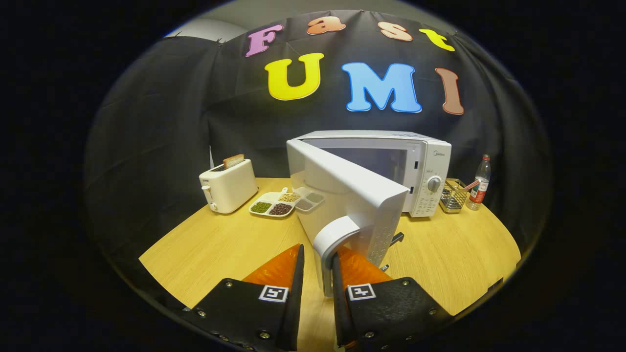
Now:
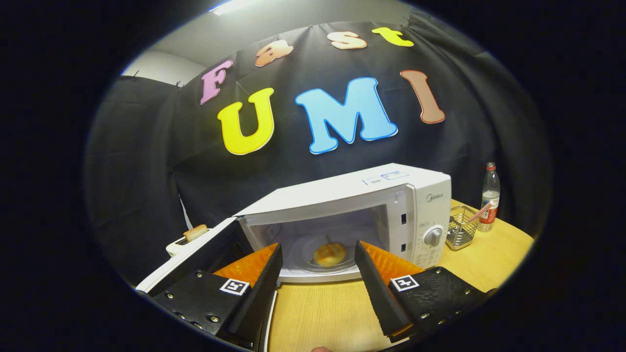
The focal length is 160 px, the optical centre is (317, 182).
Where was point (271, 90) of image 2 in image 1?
[321, 55]
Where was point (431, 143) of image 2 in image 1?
[446, 129]
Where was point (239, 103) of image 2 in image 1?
[289, 60]
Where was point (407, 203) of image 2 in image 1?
[420, 154]
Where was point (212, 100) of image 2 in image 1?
[258, 55]
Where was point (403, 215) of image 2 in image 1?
[416, 162]
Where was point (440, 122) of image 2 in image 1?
[458, 115]
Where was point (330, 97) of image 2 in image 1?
[372, 71]
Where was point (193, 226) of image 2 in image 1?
[216, 164]
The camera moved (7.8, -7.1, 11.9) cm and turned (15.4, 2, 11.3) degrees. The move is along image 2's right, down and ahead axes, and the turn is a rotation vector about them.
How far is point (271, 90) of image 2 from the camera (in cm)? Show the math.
Match in image 1: (321, 55)
Lens distortion: too large to triangulate
Estimated depth: about 57.7 cm
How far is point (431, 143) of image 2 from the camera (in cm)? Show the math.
Match in image 1: (446, 129)
Lens distortion: too large to triangulate
Estimated depth: about 49.6 cm
